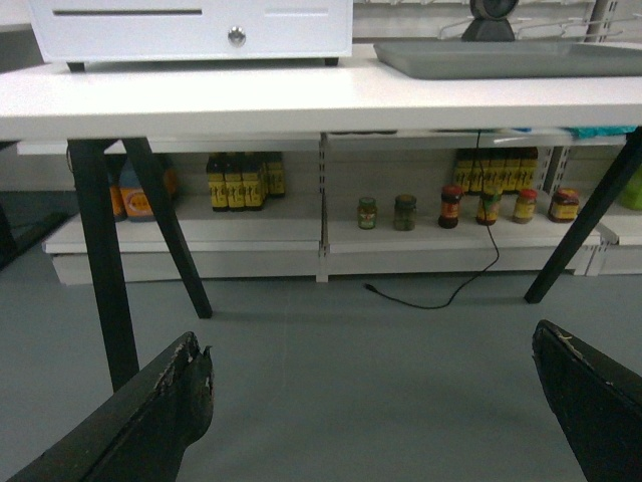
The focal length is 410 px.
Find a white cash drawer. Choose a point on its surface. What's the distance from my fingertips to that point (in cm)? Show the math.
Where the fingertips would meet: at (364, 341), depth: about 10.0 cm
White cash drawer: at (190, 26), depth: about 51.4 cm
Ahead = object depth - fingertip depth = 51.4 - 10.0 = 41.4 cm
Right of the fingertips: about -18.5 cm
Down from the fingertips: about -30.6 cm
Distance = sqrt(ahead^2 + right^2 + down^2) = sqrt(41.4^2 + (-18.5)^2 + (-30.6)^2) = 54.7 cm
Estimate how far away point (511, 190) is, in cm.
158.3
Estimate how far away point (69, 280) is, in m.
1.379
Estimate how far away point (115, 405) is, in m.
0.075
